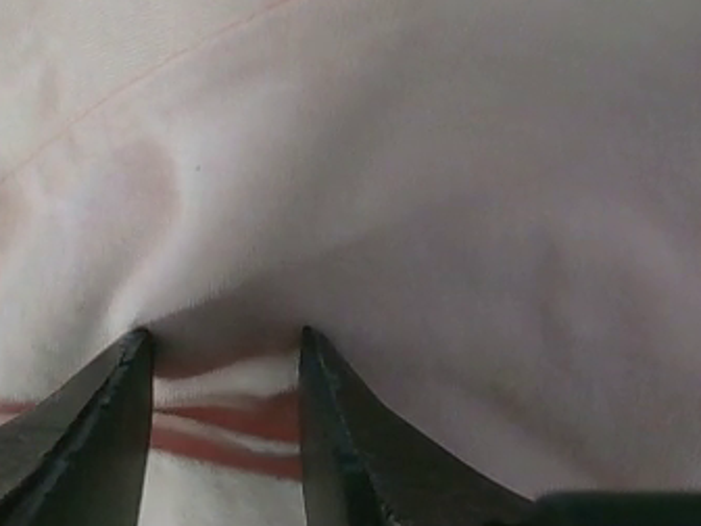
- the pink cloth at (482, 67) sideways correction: Right 1.6 in.
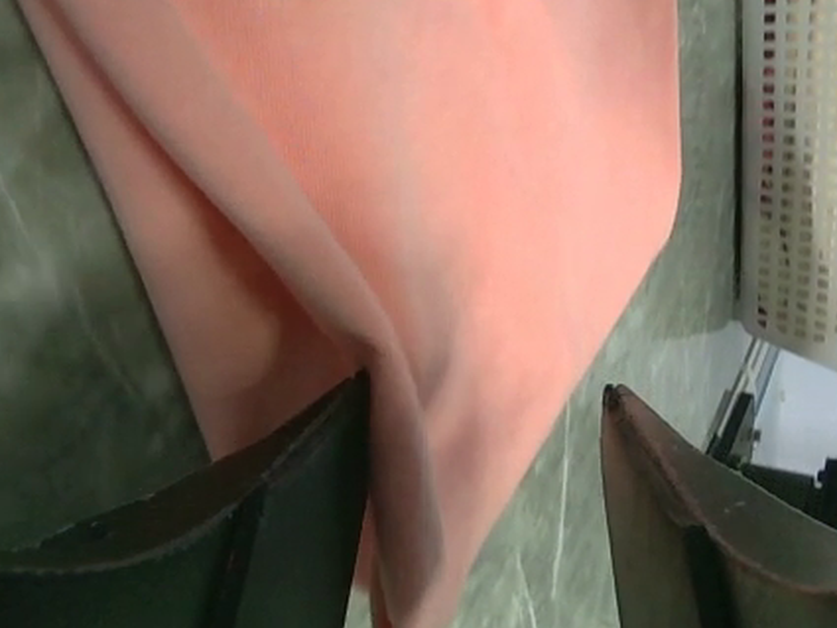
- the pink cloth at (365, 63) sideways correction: Left 0.9 in.
